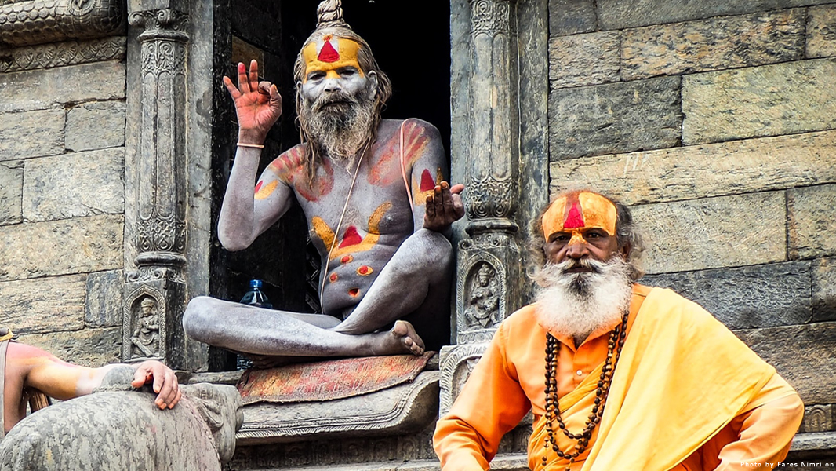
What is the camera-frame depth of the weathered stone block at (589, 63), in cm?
787.1
